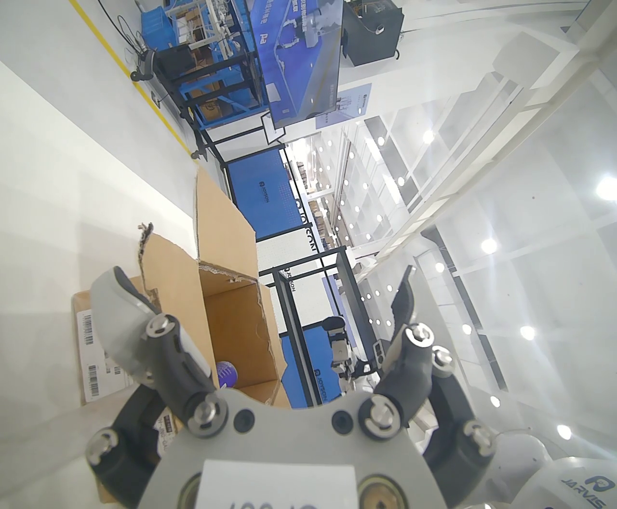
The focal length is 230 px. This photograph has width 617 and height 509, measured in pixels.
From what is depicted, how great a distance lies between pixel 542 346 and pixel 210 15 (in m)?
6.223

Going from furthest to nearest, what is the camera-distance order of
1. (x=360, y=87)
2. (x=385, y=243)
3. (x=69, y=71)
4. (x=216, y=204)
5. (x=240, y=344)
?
1. (x=385, y=243)
2. (x=360, y=87)
3. (x=69, y=71)
4. (x=240, y=344)
5. (x=216, y=204)

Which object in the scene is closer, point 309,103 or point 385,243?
point 309,103

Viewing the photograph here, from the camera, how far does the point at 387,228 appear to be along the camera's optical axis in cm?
535.6

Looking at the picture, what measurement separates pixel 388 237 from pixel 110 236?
5.576 m

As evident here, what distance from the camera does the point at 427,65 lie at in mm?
2991

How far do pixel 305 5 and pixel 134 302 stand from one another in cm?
250.2

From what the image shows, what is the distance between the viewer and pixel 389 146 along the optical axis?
4608 millimetres

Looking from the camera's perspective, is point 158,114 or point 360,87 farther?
point 360,87

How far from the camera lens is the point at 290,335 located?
40.45 inches

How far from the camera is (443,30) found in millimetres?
2840

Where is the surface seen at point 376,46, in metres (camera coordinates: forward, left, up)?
(2.753, -1.027, 2.681)

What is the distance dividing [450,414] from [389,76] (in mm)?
4101

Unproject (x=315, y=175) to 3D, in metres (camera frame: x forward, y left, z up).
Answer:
(5.201, -0.466, 1.873)

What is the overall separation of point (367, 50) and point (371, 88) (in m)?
0.453

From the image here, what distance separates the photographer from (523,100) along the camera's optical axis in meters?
3.300

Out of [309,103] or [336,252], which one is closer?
[336,252]

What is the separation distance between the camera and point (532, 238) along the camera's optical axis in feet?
11.840

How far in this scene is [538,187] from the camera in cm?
355.6

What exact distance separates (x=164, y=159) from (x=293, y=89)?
1470 mm

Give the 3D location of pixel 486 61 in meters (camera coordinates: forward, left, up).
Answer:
(3.092, -2.832, 2.912)

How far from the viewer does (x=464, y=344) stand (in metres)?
4.448

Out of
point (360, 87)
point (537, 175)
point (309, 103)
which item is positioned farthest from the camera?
point (537, 175)
